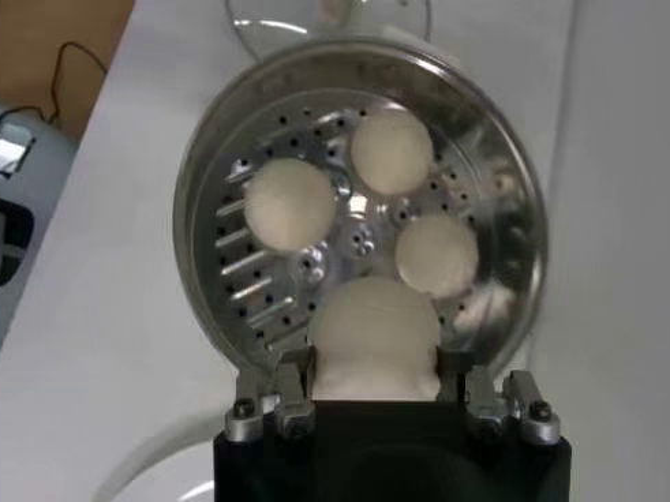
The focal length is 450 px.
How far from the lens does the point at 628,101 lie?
21.13 inches

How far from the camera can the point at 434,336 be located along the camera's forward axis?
22.5 centimetres

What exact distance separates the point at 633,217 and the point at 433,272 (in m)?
0.28

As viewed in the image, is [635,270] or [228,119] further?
[635,270]

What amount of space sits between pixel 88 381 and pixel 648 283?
58.7cm

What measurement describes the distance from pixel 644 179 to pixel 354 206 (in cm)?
33.9

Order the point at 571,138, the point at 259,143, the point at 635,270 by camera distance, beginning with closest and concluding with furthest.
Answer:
the point at 259,143 → the point at 635,270 → the point at 571,138

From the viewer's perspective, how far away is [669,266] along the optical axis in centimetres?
42.2

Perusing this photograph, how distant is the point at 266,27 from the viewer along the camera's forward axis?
0.58 meters

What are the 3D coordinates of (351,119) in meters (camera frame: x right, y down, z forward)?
(0.016, -0.124, 0.421)

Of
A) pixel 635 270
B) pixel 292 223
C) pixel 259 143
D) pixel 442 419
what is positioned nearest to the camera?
pixel 442 419

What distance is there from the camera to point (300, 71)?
0.37 meters

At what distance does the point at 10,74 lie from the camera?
1.22 meters

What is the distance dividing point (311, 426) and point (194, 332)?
38.3 centimetres

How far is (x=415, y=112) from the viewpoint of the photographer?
0.42 metres

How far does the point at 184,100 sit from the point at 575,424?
0.59m

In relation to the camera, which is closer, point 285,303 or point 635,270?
point 285,303

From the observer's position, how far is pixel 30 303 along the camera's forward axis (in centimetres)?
47.4

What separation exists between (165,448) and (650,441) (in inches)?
18.79

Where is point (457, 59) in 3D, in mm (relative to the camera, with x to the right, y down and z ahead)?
(174, -271, 624)

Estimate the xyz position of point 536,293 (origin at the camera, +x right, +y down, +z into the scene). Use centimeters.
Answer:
(16.1, 3.4, 34.8)

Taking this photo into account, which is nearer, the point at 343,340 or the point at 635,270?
the point at 343,340

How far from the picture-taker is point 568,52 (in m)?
0.68
